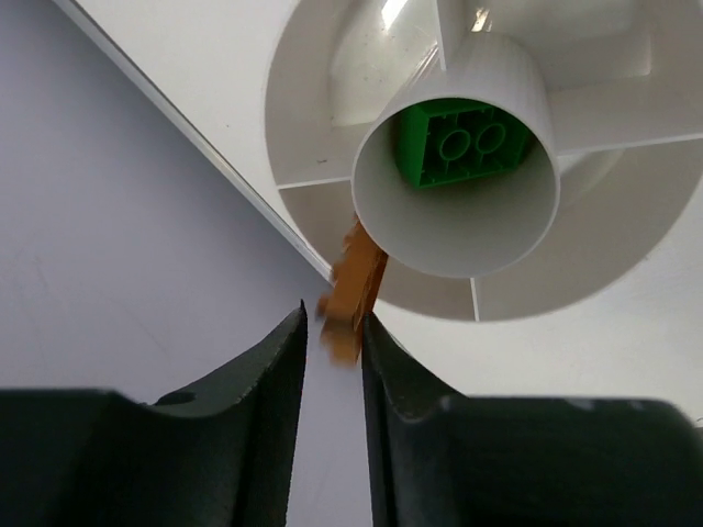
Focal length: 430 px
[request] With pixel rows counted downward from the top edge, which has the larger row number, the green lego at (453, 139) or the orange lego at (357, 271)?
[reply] The orange lego
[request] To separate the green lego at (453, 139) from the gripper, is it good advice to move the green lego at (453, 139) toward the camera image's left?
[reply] No
